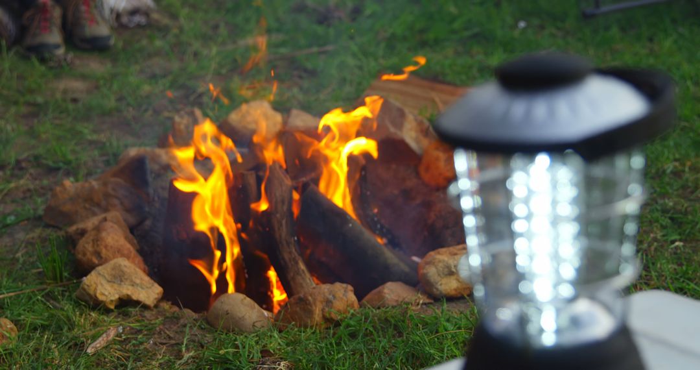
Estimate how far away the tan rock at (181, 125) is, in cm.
332.2
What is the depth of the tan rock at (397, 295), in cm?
243.0
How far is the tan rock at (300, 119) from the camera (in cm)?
314.1
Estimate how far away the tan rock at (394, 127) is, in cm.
311.7
